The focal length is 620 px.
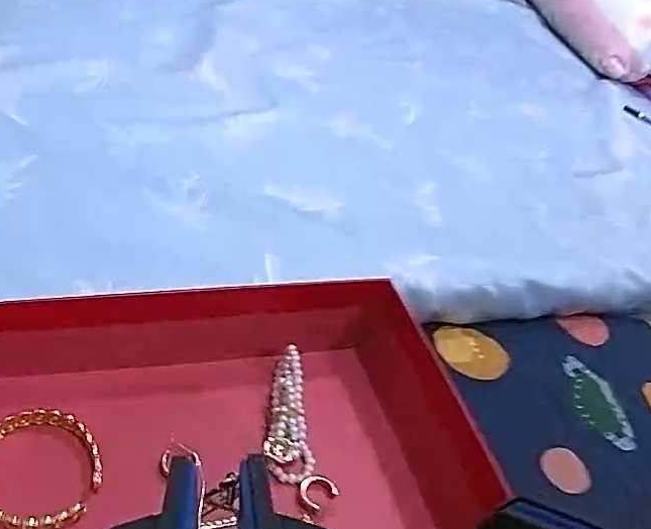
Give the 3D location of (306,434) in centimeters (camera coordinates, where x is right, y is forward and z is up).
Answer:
(-0.8, 28.3, -7.9)

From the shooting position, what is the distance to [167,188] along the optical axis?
0.346 meters

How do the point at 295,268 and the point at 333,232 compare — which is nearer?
the point at 295,268

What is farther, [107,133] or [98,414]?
[107,133]

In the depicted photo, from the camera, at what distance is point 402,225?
37.7cm

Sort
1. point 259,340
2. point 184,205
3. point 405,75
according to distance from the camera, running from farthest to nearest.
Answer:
point 405,75
point 184,205
point 259,340

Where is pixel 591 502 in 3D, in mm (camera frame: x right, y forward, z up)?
(147, 294, -121)

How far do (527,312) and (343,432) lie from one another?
16.2 cm

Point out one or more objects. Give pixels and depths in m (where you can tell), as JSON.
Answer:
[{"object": "C-shaped gold ring", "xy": [323, 492]}, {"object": "gold bangle", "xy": [37, 469]}, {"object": "shallow red tray", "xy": [116, 303], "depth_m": 0.257}, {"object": "pink plush", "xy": [621, 20], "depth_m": 0.864}, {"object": "light-blue pillow", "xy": [167, 111], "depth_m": 0.414}, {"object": "pearl bracelet", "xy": [288, 414]}]

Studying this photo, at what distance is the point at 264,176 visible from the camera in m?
0.380

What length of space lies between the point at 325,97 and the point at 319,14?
242 millimetres

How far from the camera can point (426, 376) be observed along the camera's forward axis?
0.916 feet

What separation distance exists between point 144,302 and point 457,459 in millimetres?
153

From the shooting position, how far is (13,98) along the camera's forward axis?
0.383m

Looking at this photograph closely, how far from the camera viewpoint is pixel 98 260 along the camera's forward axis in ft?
0.946

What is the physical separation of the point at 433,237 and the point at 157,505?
0.737 feet

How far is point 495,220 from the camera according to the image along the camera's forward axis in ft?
1.366

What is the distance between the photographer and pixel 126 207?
326mm
